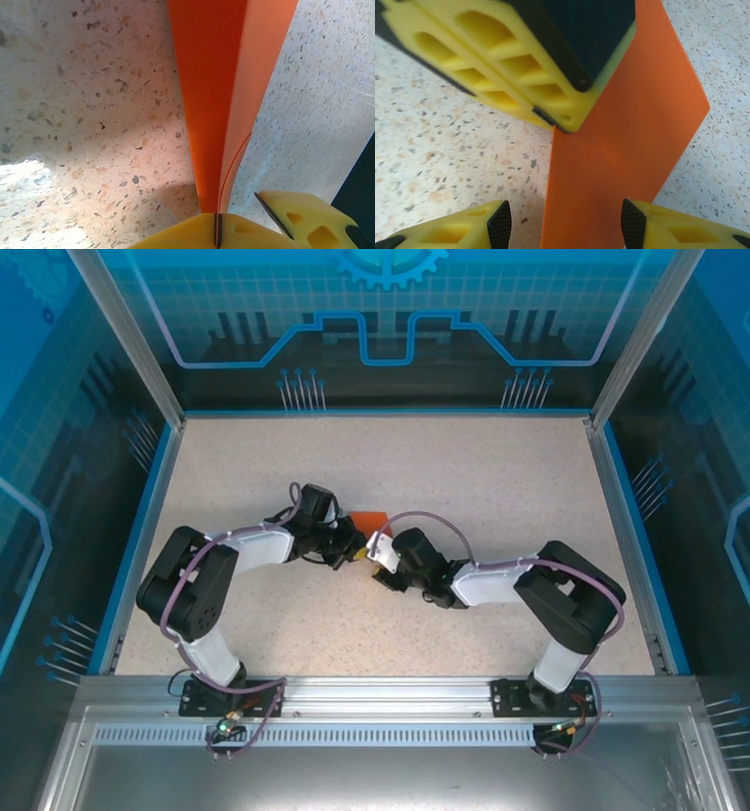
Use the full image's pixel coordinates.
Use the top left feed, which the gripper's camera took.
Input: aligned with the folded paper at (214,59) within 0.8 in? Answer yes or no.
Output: no
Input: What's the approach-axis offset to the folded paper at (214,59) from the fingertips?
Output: Looks like 3.2 cm.
